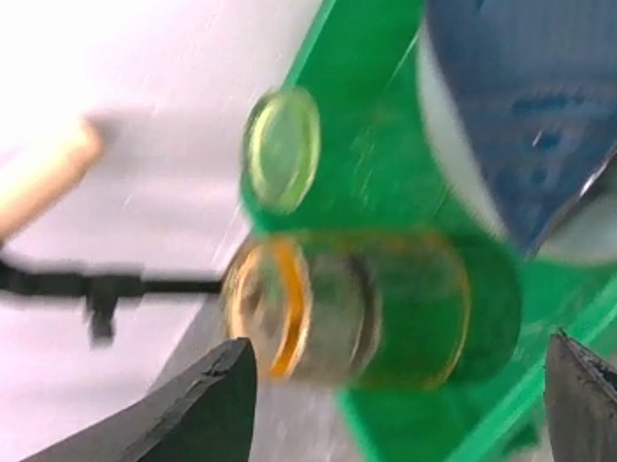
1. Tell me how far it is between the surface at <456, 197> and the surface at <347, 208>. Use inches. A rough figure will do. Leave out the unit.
4
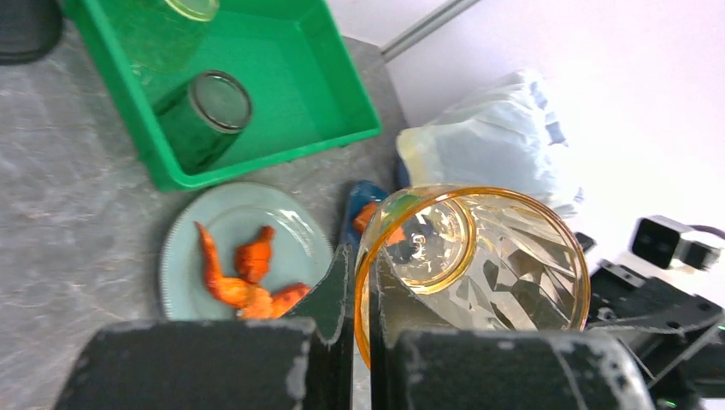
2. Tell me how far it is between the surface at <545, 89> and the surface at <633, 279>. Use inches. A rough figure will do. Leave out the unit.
17
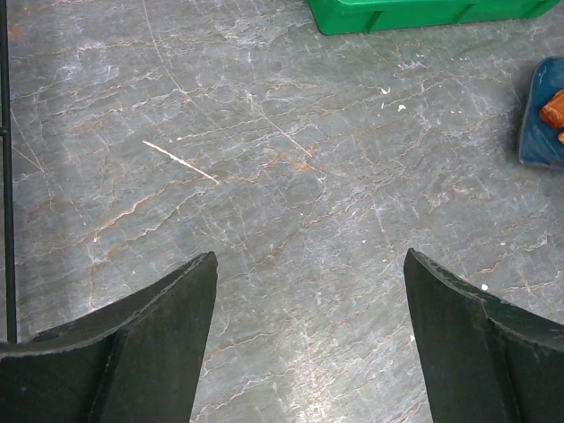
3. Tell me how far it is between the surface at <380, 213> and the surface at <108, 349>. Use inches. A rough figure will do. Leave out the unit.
12
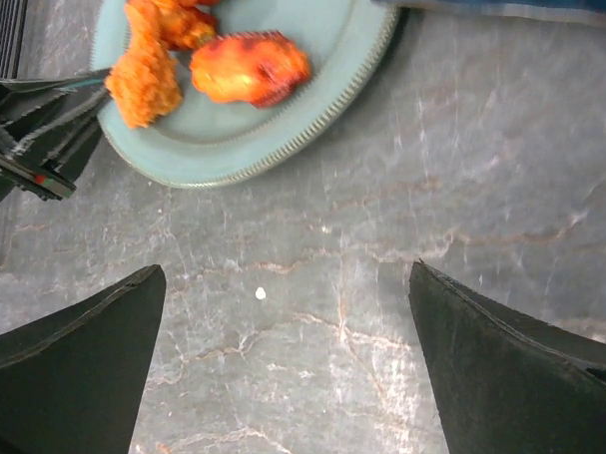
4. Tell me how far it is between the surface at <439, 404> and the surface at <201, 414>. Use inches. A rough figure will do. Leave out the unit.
7
